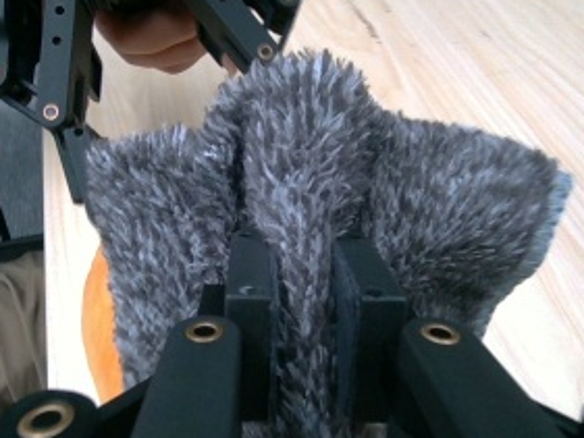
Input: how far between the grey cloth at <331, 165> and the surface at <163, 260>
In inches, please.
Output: Approximately 1.5 inches.
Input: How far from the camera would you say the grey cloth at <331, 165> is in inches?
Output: It's about 3.3 inches away.
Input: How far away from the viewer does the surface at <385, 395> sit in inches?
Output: About 3.0 inches from the camera.
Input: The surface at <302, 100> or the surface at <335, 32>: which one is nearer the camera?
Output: The surface at <302, 100> is the nearer one.
